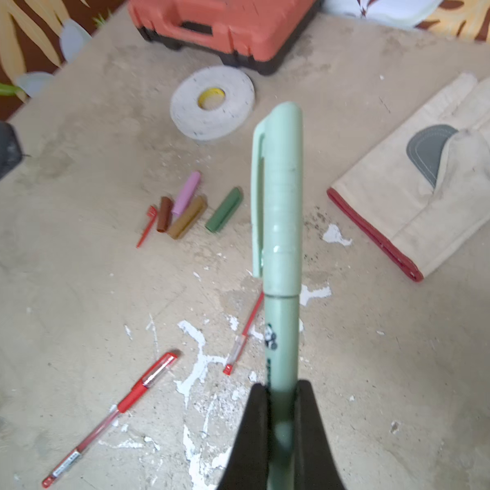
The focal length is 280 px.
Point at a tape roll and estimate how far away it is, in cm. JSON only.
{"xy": [216, 82], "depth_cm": 39.6}
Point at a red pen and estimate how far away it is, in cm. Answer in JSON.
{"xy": [167, 359], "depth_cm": 26.5}
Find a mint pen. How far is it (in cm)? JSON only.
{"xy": [276, 165], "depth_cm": 7.8}
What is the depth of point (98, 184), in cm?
37.0
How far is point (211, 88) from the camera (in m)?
0.40
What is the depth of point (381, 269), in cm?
27.4
